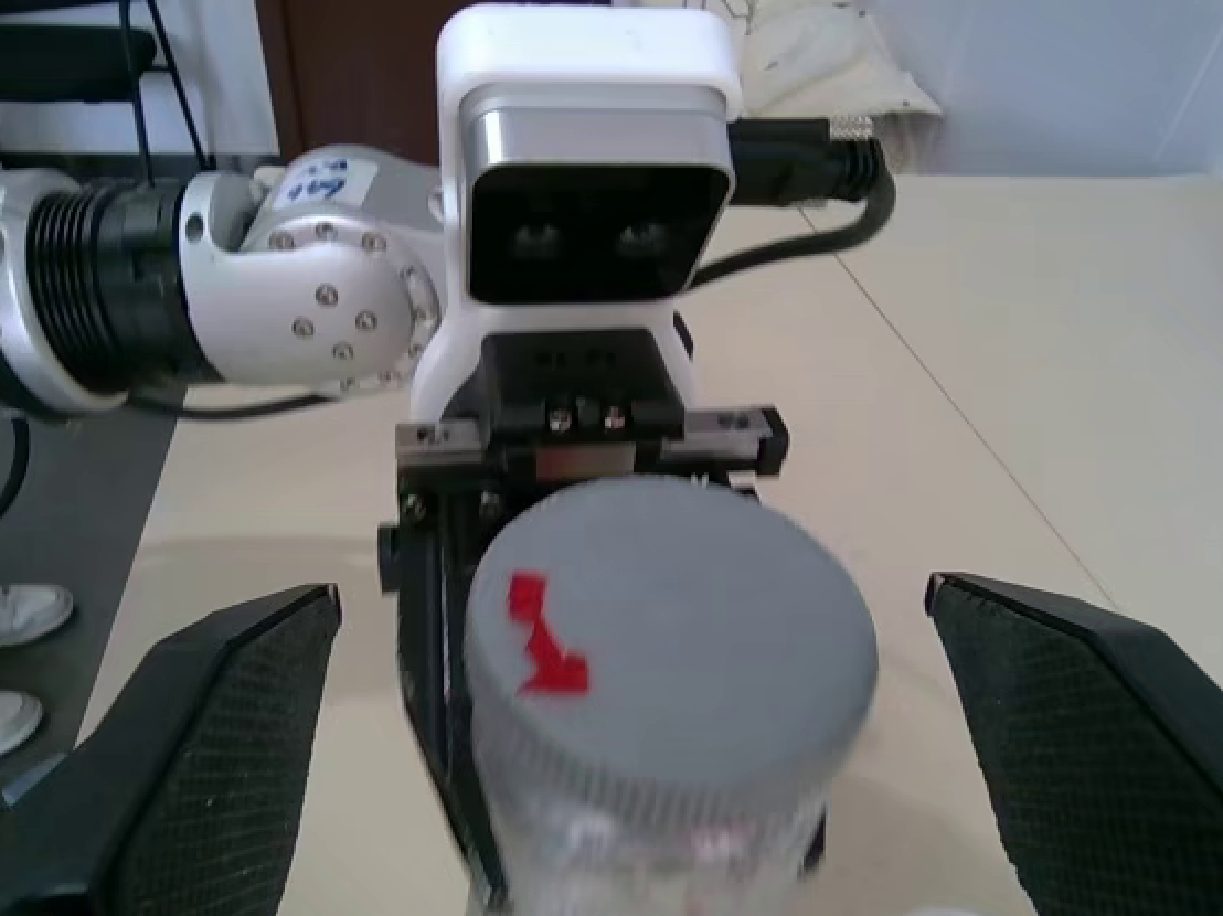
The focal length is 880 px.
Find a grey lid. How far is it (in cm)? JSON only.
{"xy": [720, 627], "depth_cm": 9.0}
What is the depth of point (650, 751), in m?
0.079
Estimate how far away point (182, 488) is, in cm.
35.6
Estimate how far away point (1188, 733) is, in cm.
6.4
